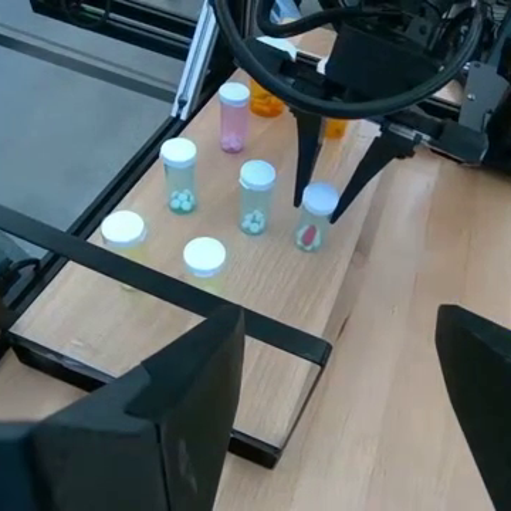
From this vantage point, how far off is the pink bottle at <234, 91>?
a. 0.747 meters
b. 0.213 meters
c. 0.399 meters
c.

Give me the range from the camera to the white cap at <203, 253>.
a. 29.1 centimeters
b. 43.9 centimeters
a.

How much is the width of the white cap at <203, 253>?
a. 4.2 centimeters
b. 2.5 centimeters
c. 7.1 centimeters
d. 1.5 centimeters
b.

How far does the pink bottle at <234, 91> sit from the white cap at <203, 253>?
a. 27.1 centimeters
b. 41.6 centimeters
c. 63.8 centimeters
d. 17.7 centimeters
d.

